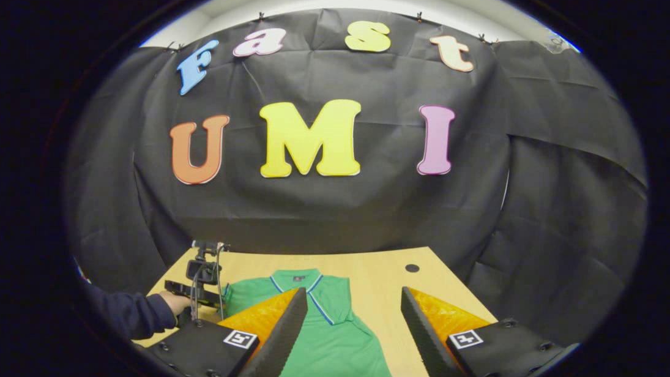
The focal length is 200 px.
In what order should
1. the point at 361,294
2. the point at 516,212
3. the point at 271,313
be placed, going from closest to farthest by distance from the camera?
the point at 271,313 → the point at 361,294 → the point at 516,212

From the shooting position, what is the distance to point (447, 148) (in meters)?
0.668

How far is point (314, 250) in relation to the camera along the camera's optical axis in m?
0.760

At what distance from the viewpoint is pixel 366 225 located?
2.422ft

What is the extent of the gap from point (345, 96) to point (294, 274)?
2.446 ft

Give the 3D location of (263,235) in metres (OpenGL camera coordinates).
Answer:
(-0.289, -0.207, -0.726)

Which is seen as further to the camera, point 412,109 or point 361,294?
point 412,109

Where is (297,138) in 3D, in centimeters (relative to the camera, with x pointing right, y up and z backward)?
(-13.3, 20.1, -66.8)

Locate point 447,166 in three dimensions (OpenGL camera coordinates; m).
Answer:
(0.439, 0.108, -0.681)

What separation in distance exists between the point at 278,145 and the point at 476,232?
948 mm

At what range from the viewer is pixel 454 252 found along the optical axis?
763mm

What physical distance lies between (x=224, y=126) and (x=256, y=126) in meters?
0.141

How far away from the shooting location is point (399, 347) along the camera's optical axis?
281 mm

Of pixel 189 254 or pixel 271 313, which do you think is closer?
pixel 271 313

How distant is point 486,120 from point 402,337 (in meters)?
0.979

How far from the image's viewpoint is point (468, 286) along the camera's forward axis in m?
0.783

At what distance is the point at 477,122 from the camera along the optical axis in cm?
64.4

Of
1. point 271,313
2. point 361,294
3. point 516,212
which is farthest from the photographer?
point 516,212

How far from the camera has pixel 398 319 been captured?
1.261 ft

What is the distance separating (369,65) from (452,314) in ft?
2.813

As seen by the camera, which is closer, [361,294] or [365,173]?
[361,294]

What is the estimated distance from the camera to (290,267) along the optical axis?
65.9 centimetres

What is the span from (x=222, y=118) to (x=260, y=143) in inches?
8.80
